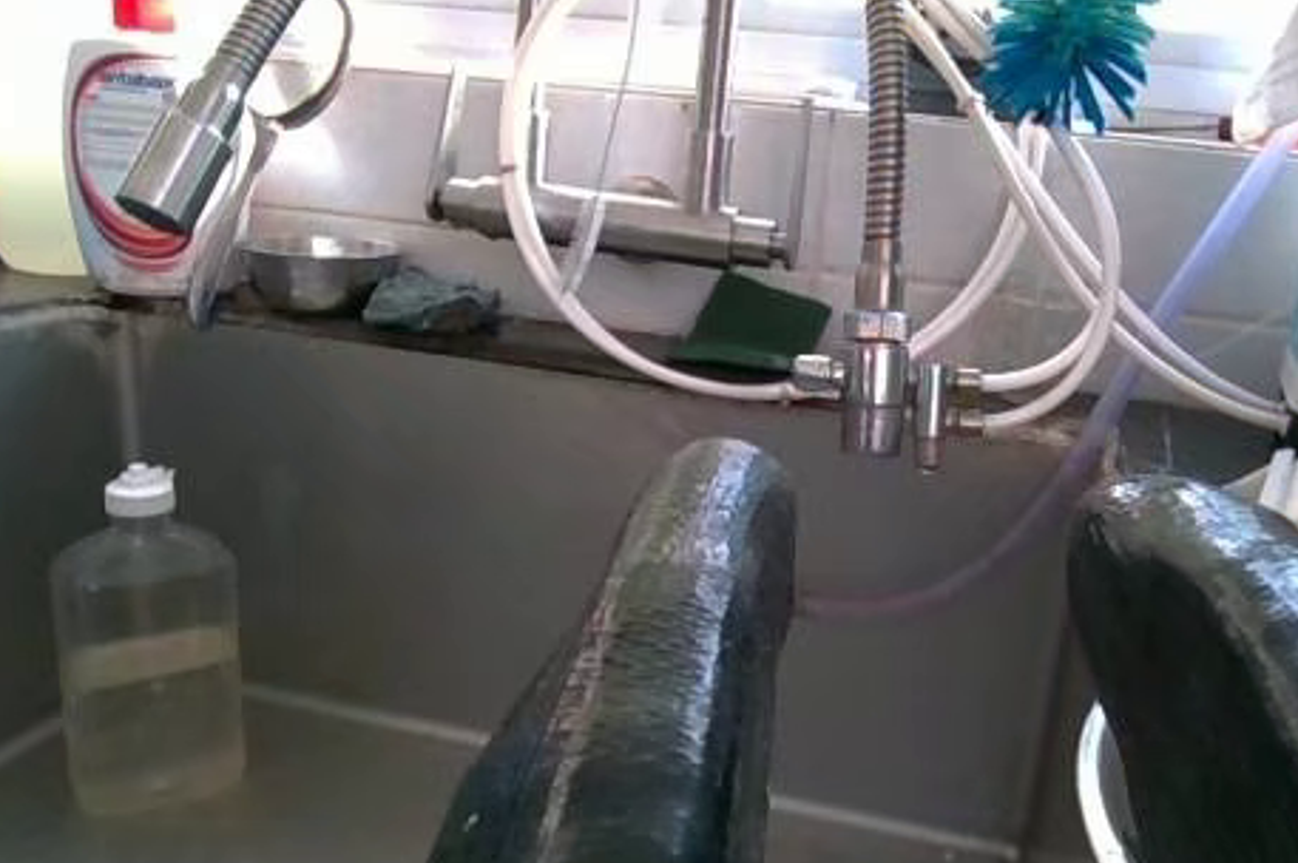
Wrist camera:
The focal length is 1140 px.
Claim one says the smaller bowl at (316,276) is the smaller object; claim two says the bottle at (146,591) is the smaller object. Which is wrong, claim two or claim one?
claim two

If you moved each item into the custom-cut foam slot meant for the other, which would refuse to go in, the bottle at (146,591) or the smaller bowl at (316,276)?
the bottle

